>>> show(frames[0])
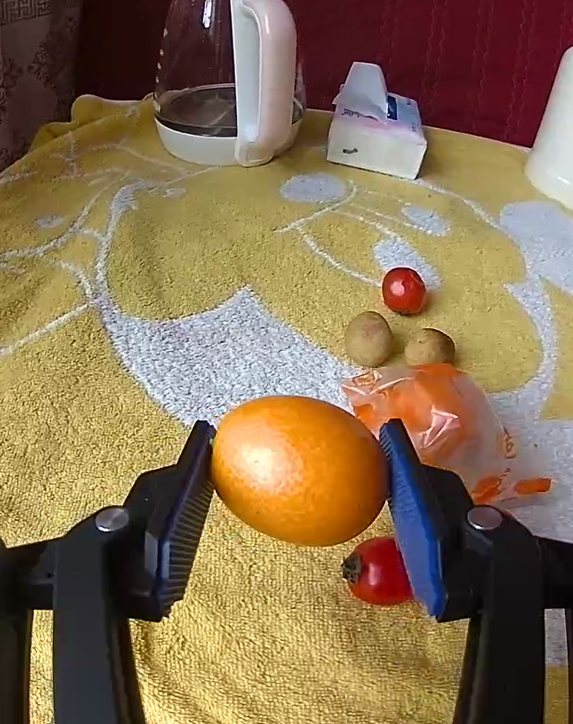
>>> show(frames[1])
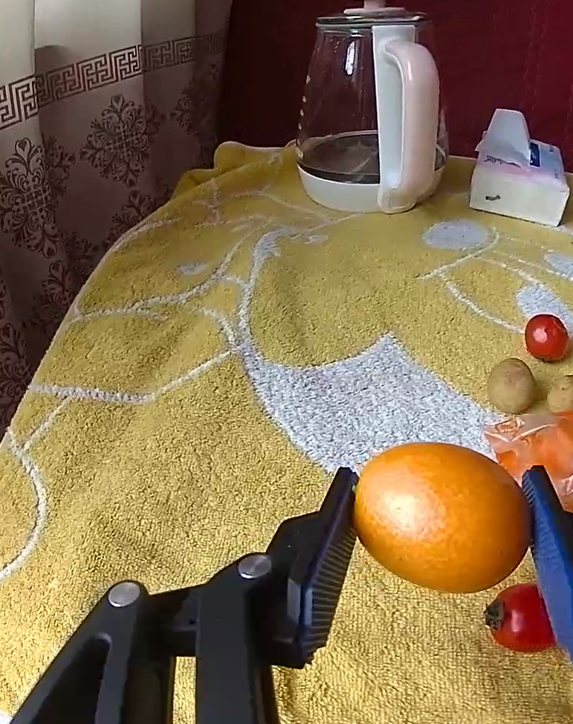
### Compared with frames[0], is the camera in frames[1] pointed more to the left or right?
Left

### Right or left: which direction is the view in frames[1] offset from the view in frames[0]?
Left

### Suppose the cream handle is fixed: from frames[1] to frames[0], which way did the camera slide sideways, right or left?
Right

